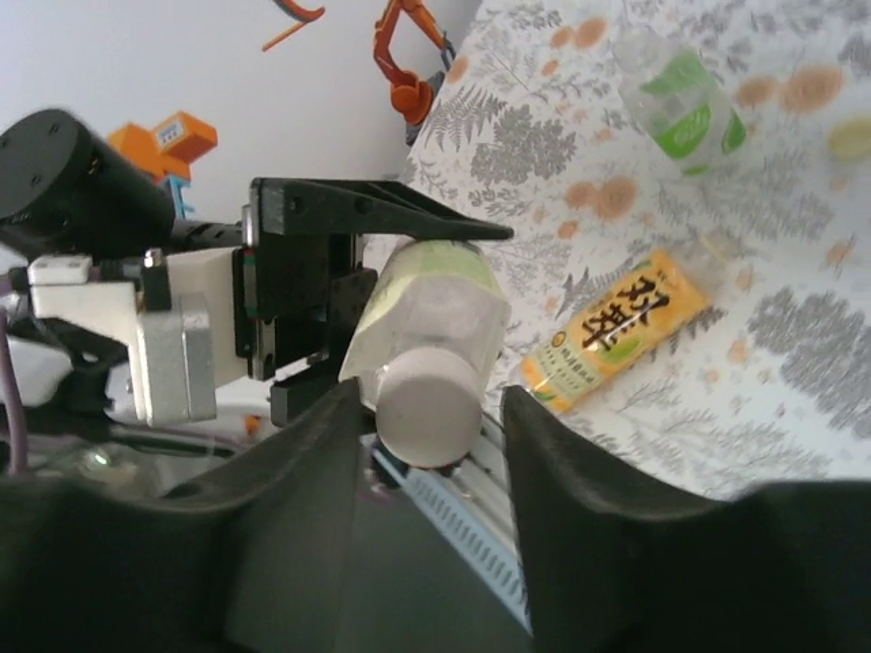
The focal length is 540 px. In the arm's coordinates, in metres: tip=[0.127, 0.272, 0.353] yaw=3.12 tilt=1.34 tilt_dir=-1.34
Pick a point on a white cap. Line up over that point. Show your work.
White cap: at (425, 406)
Spot straight below the gripper: (431, 393)
Gap right in the picture ≈ 0.003 m
Gap up in the picture ≈ -0.005 m
Picture right, in the arm's axes = (cos(yaw), sin(yaw)) = (cos(3.12), sin(3.12)) = (-1.000, 0.022)
Picture up, in the arm's axes = (-sin(yaw), cos(yaw)) = (-0.022, -1.000)
Move = gap right × picture right + gap up × picture up = 0.003 × (-1.000, 0.022) + (-0.005) × (-0.022, -1.000) = (-0.003, 0.005) m
Target = tip + move = (0.127, 0.272) + (-0.003, 0.005) = (0.124, 0.277) m
Length of the move = √((-0.003)² + 0.005²) = 0.006 m
Lined up already (within 0.02 m)? 0.006 < 0.02, so yes
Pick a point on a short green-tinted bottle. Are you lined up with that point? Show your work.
Short green-tinted bottle: at (681, 110)
Spot straight below the gripper: (431, 393)
Gap right in the picture ≈ 0.011 m
Gap up in the picture ≈ 0.249 m
Picture right, in the arm's axes = (cos(yaw), sin(yaw)) = (cos(3.12), sin(3.12)) = (-1.000, 0.022)
Picture up, in the arm's axes = (-sin(yaw), cos(yaw)) = (-0.022, -1.000)
Move = gap right × picture right + gap up × picture up = 0.011 × (-1.000, 0.022) + 0.249 × (-0.022, -1.000) = (-0.016, -0.249) m
Target = tip + move = (0.127, 0.272) + (-0.016, -0.249) = (0.111, 0.023) m
Length of the move = √((-0.016)² + (-0.249)²) = 0.250 m
Lined up (within 0.02 m)? 0.250 ≥ 0.02, so no
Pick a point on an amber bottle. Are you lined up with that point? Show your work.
Amber bottle: at (619, 331)
Spot straight below the gripper: (431, 393)
Gap right in the picture ≈ -0.077 m (measured parallel to the ground, though from here the point appears right of the landing spot)
Gap up in the picture ≈ 0.112 m
Picture right, in the arm's axes = (cos(yaw), sin(yaw)) = (cos(3.12), sin(3.12)) = (-1.000, 0.022)
Picture up, in the arm's axes = (-sin(yaw), cos(yaw)) = (-0.022, -1.000)
Move = gap right × picture right + gap up × picture up = -0.077 × (-1.000, 0.022) + 0.112 × (-0.022, -1.000) = (0.075, -0.114) m
Target = tip + move = (0.127, 0.272) + (0.075, -0.114) = (0.202, 0.158) m
Length of the move = √(0.075² + (-0.114)²) = 0.136 m
Lined up (within 0.02 m)? 0.136 ≥ 0.02, so no
